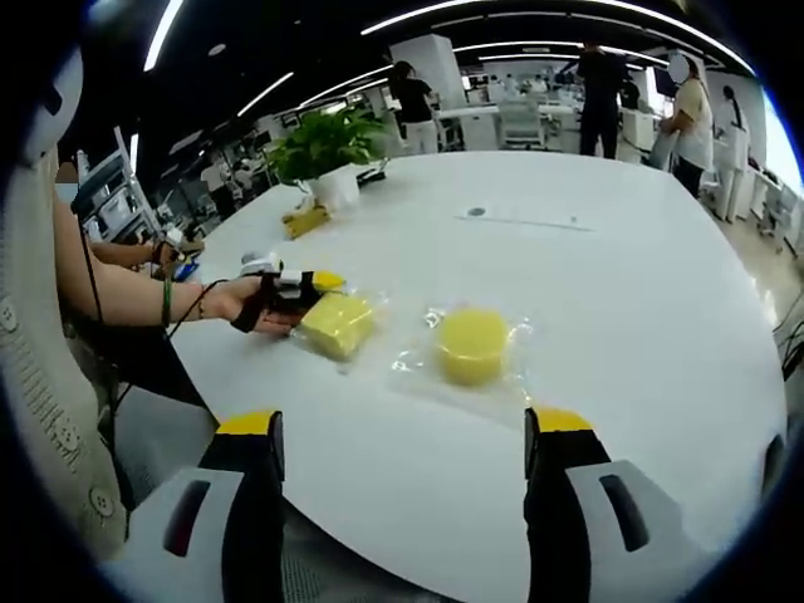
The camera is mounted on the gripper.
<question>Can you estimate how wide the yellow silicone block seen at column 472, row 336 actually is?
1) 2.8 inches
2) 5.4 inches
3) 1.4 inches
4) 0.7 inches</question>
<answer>1)</answer>
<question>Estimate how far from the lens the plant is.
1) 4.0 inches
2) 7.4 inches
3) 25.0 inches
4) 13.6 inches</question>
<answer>3)</answer>
